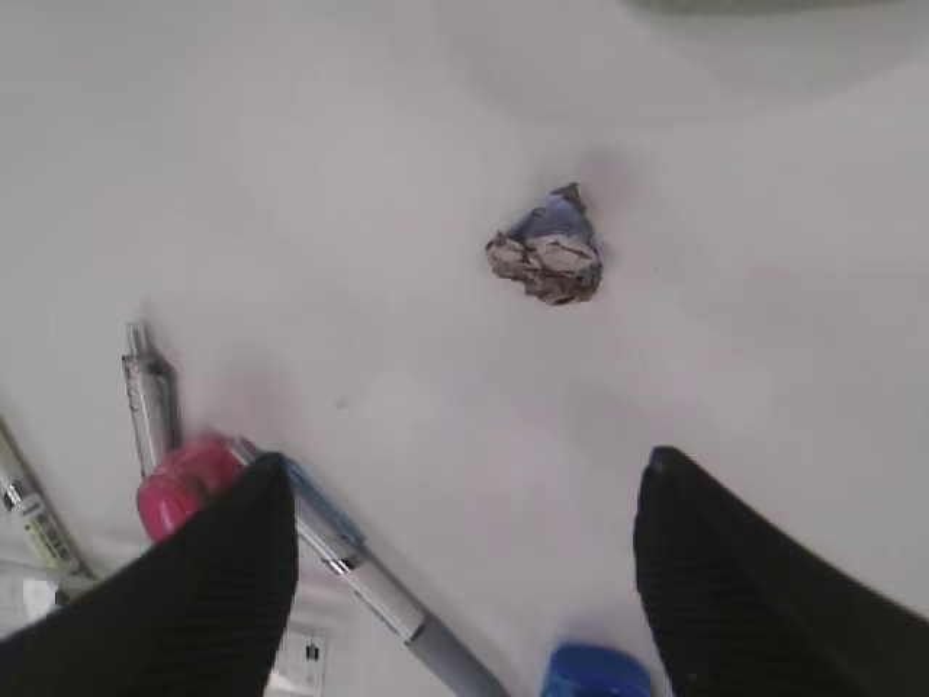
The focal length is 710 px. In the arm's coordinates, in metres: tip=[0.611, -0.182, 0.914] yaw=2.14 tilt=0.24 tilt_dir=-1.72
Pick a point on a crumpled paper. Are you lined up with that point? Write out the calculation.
Crumpled paper: at (547, 251)
Where the gripper would land: (522, 300)
Gap right in the picture ≈ 0.009 m
Gap up in the picture ≈ 0.019 m
Picture right, in the arm's axes = (cos(yaw), sin(yaw)) = (cos(2.14), sin(2.14)) = (-0.539, 0.842)
Picture up, in the arm's axes = (-sin(yaw), cos(yaw)) = (-0.842, -0.539)
Move = gap right * picture right + gap up * picture up = 0.009 * (-0.539, 0.842) + 0.019 * (-0.842, -0.539) = (-0.021, -0.003) m
Target = tip + move = (0.611, -0.182) + (-0.021, -0.003) = (0.590, -0.185) m
Distance to move = sqrt((-0.021)^2 + (-0.003)^2) = 0.021 m
Lined up (within 0.02 m)? 0.021 >= 0.02, so no
